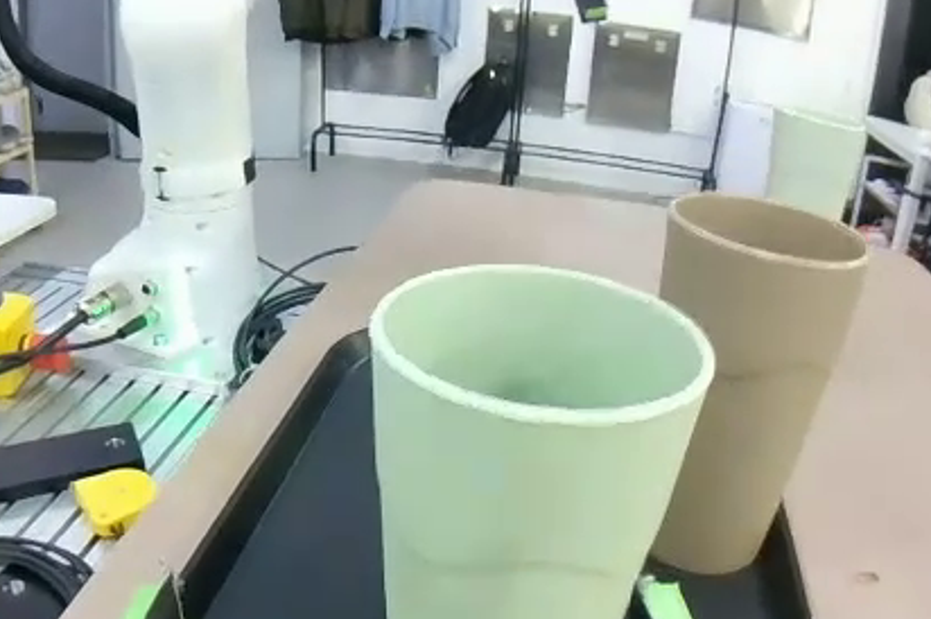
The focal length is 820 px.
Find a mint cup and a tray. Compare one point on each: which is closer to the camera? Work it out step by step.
Mint cup: at (534, 513), depth: about 18.2 cm
Tray: at (283, 581), depth: about 34.3 cm
Compare the depths: 18.2 < 34.3
Answer: mint cup
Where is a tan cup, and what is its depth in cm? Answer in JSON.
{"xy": [764, 274], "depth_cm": 27.4}
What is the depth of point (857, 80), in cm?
339.9
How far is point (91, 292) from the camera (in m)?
0.795
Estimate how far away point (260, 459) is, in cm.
39.9
